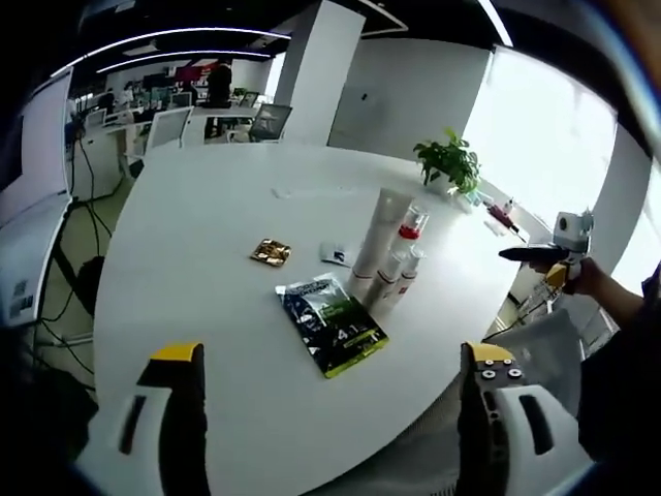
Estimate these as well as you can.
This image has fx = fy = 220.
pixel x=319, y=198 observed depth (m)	0.617
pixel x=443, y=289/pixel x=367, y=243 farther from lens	pixel x=443, y=289
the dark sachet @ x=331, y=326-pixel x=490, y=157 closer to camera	dark sachet @ x=331, y=326
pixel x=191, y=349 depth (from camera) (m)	0.084
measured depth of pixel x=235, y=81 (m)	4.179
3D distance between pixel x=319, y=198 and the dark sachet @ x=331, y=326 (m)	0.405
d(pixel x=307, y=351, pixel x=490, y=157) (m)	2.657
